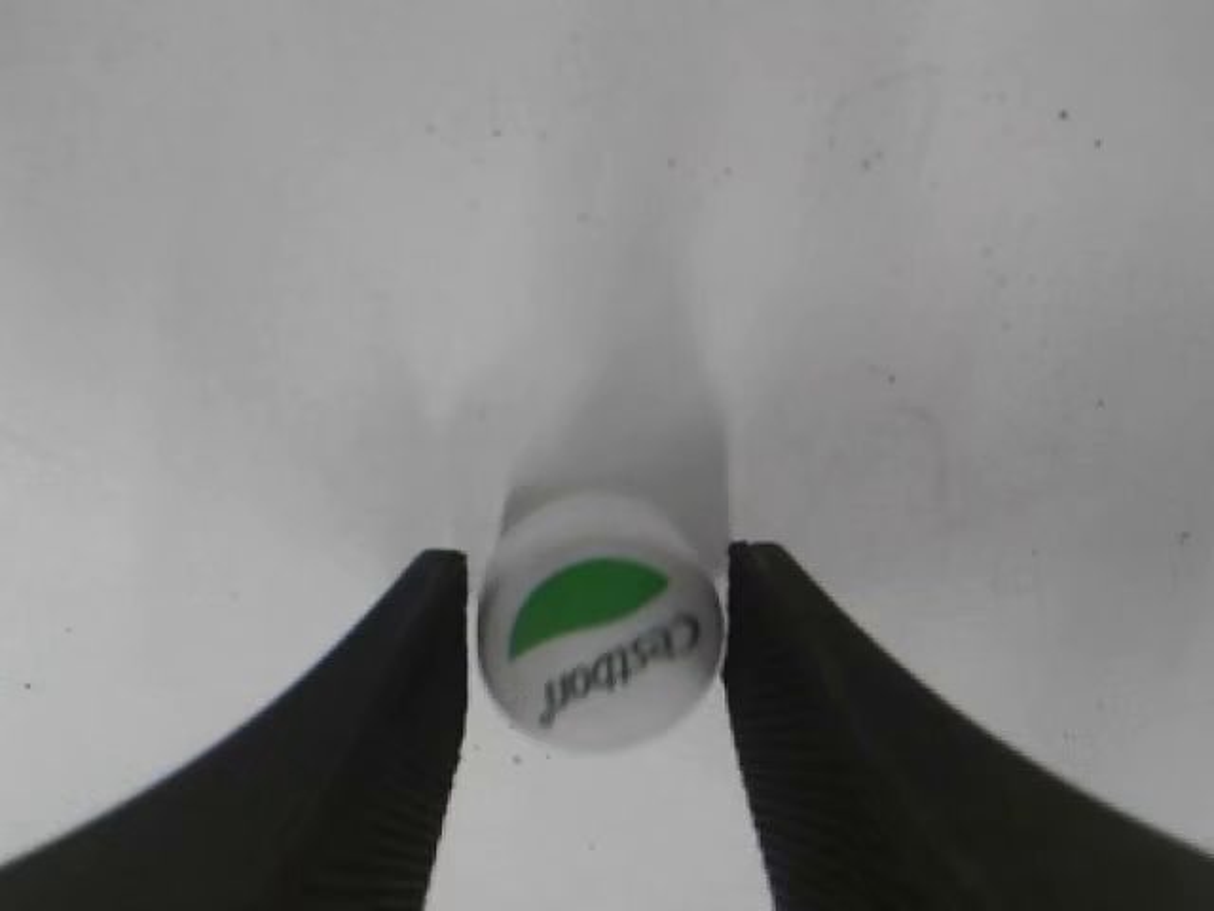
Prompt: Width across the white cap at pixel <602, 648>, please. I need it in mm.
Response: 29mm

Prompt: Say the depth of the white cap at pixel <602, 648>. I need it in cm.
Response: 11.1cm

